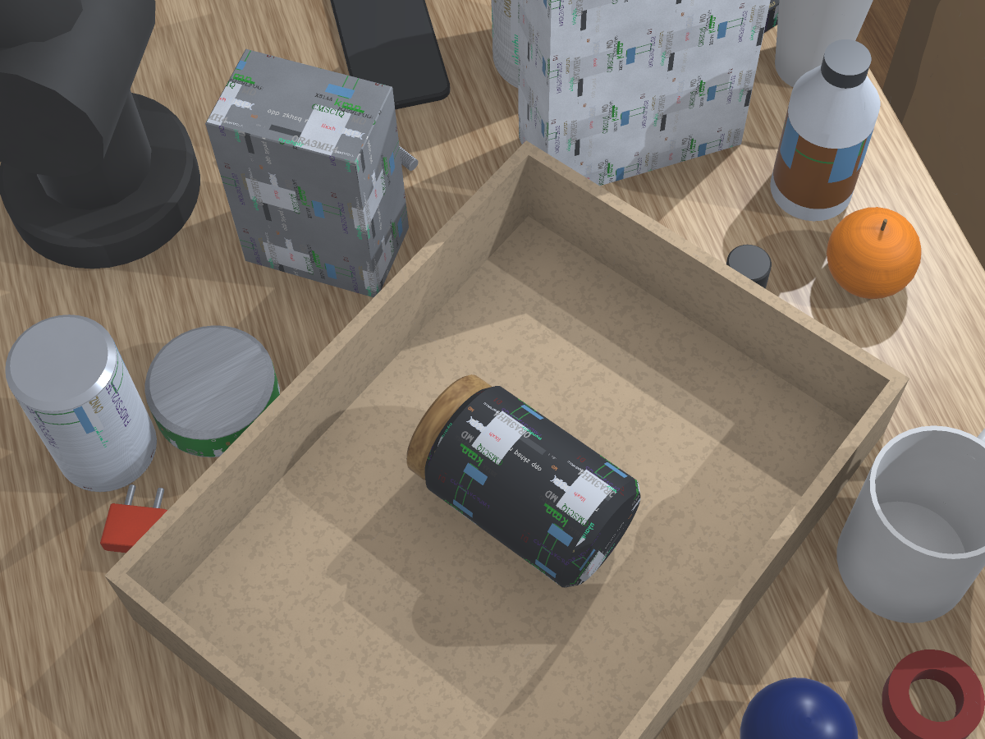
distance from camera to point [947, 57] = 150.0 centimeters.
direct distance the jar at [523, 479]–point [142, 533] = 25.1 centimeters.
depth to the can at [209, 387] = 98.8 centimeters.
